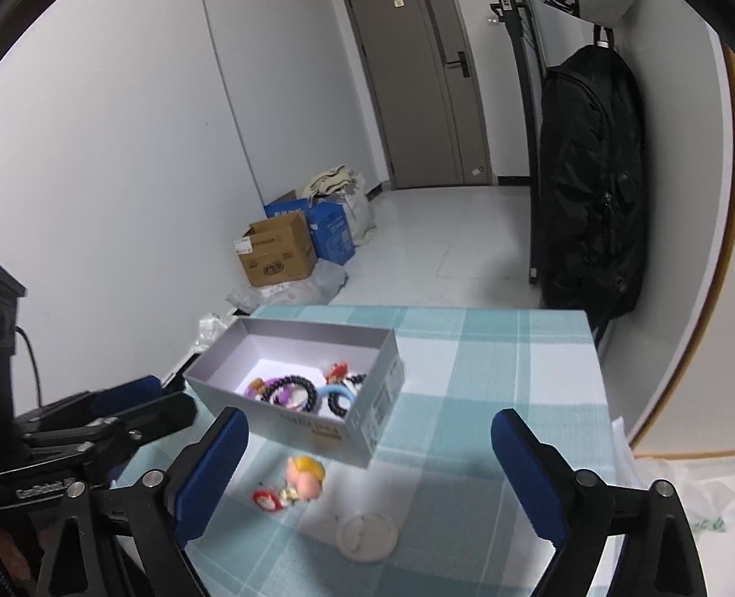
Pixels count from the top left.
In this photo, of the spot at pixel 214,495 and the teal checked table seen at 491,366, the one closer to the camera is the spot at pixel 214,495.
Of the pink doll charm seen at 303,476 and the grey open box seen at 220,393, nearest the camera position is the pink doll charm.
The direct distance between the pink doll charm seen at 303,476 and the white round disc seen at 367,535 works out to 6.2 centimeters.
Relative to the camera, the spot at pixel 440,223 sits at a depth of 170.7 centimeters.
